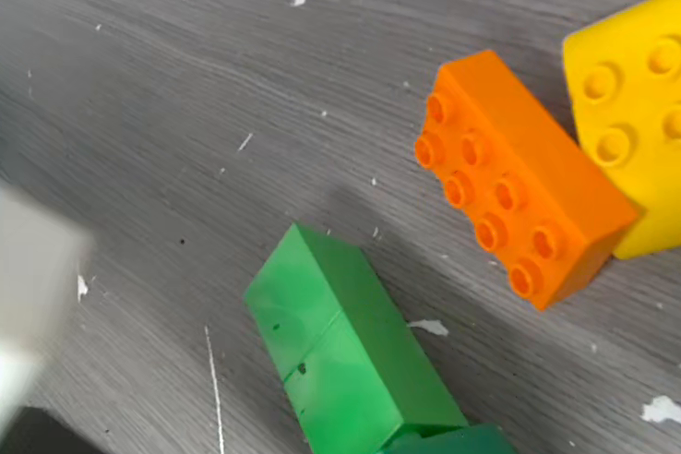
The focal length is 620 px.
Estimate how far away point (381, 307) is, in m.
0.20
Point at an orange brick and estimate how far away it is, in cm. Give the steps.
Pixel: (543, 204)
Opposite edges: (468, 216), (563, 130)
Size in the image = √((563 − 468)² + (216 − 130)²) = 128 px
True size ≈ 3.4 cm
Depth = focal length × true size ÷ size in the image = 620 × 3.4 ÷ 128 = 16.5 cm
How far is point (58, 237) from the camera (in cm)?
10.3
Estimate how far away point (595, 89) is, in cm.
16.2
